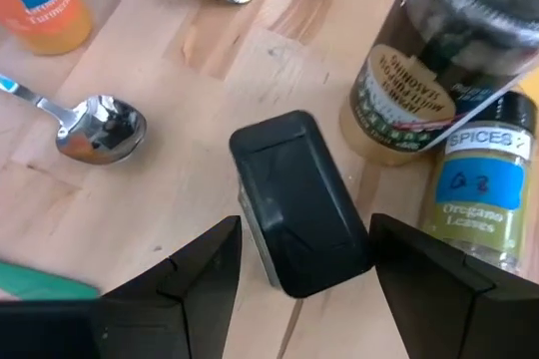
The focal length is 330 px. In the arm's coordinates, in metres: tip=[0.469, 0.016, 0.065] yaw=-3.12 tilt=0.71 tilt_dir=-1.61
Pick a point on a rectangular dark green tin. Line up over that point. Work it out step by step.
Rectangular dark green tin: pixel (298, 203)
Going straight down, the gripper lands at: (314, 233)
Offset right in the picture: about -0.007 m
Offset up in the picture: about 0.006 m
Picture right, in the arm's axes = (cos(yaw), sin(yaw)) = (cos(-3.12), sin(-3.12)) = (-1.000, -0.022)
Picture up, in the arm's axes = (-sin(yaw), cos(yaw)) = (0.022, -1.000)
Move = offset right * picture right + offset up * picture up = -0.007 * (-1.000, -0.022) + 0.006 * (0.022, -1.000) = (0.007, -0.006) m
Target = tip + move = (0.469, 0.016) + (0.007, -0.006) = (0.476, 0.010) m
Distance to move = sqrt(0.007^2 + (-0.006)^2) = 0.009 m
Lined up to begin with (within 0.02 m)? 0.009 < 0.02, so yes
